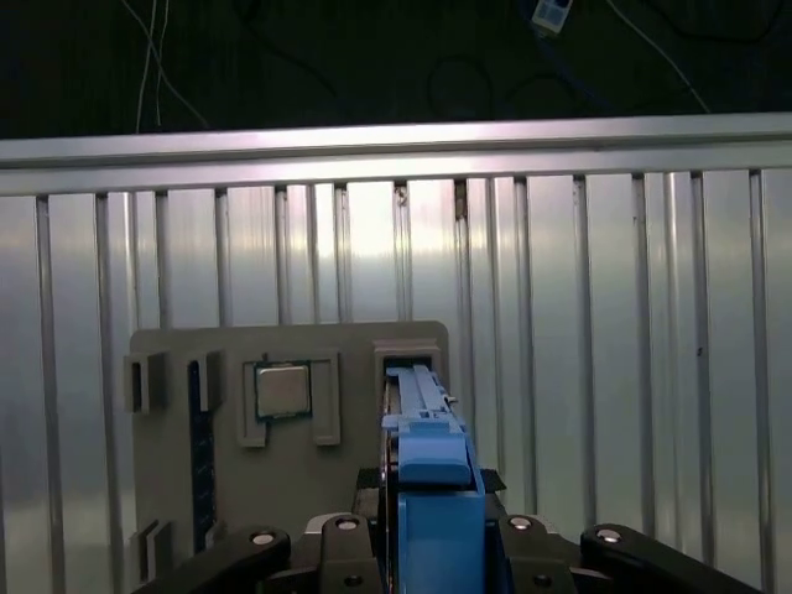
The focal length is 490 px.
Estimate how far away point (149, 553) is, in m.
0.298
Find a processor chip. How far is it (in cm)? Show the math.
Pixel: (281, 389)
Opposite edges: (283, 364), (283, 417)
Apparent size = 417 - 364 = 53 px
True size: about 3.4 cm
Depth = focal length * true size / apparent size = 490 * 3.4 / 53 = 31.4 cm
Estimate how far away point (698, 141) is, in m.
0.328
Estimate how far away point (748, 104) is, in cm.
118.3
